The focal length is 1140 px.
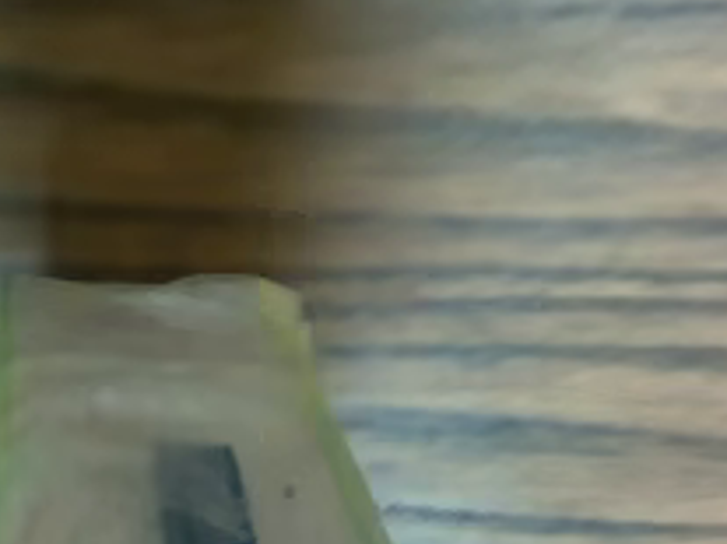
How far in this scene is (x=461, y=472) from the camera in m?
0.120

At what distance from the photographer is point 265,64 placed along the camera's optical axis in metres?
0.105

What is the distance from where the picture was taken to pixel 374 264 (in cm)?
11.2

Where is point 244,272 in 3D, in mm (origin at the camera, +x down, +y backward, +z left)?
(0, -110, 12)

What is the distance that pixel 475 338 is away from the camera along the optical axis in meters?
0.115

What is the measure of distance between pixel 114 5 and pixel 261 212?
0.077 feet

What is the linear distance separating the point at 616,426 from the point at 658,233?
20 millimetres

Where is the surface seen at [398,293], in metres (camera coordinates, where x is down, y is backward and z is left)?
(0.002, -0.113, -0.003)

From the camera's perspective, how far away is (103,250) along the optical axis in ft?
0.355

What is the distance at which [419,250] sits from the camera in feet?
0.367

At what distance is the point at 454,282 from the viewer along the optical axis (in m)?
0.113

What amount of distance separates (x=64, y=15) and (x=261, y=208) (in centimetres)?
2.5

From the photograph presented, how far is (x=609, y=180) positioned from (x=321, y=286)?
0.029m

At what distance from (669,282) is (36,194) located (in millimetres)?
62

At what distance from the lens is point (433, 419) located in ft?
0.386

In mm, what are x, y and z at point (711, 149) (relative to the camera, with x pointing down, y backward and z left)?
(-11, -112, -32)

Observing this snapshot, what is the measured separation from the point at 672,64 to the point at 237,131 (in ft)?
0.131

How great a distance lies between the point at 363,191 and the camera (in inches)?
4.31
